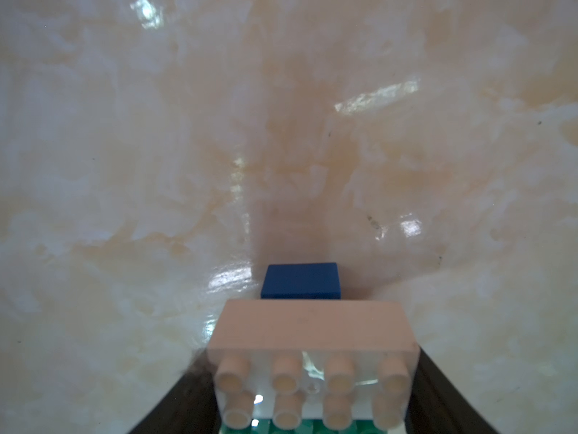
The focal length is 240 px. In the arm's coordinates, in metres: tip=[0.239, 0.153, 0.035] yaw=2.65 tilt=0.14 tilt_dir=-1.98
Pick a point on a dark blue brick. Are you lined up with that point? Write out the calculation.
Dark blue brick: at (301, 281)
Spot straight below the gripper: (308, 352)
Error right in the image ≈ -0.004 m
Error up in the image ≈ 0.022 m
Image right, in the arm's axes = (cos(yaw), sin(yaw)) = (cos(2.65), sin(2.65)) = (-0.882, 0.472)
Image up, in the arm's axes = (-sin(yaw), cos(yaw)) = (-0.472, -0.882)
Move = error right × image right + error up × image up = -0.004 × (-0.882, 0.472) + 0.022 × (-0.472, -0.882) = (-0.007, -0.021) m
New position = tip + move = (0.239, 0.153) + (-0.007, -0.021) = (0.232, 0.132) m
Distance to move = √((-0.007)² + (-0.021)²) = 0.022 m
Lined up (within 0.02 m)? 0.022 ≥ 0.02, so no
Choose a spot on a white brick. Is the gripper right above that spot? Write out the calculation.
White brick: at (314, 345)
Spot straight below the gripper: (308, 352)
Error right in the image ≈ 0.001 m
Error up in the image ≈ 0.023 m
Image right, in the arm's axes = (cos(yaw), sin(yaw)) = (cos(2.65), sin(2.65)) = (-0.882, 0.472)
Image up, in the arm's axes = (-sin(yaw), cos(yaw)) = (-0.472, -0.882)
Move = error right × image right + error up × image up = 0.001 × (-0.882, 0.472) + 0.023 × (-0.472, -0.882) = (-0.012, -0.020) m
New position = tip + move = (0.239, 0.153) + (-0.012, -0.020) = (0.227, 0.133) m
Distance to move = √((-0.012)² + (-0.020)²) = 0.023 m
Lined up (within 0.02 m)? 0.023 ≥ 0.02, so no
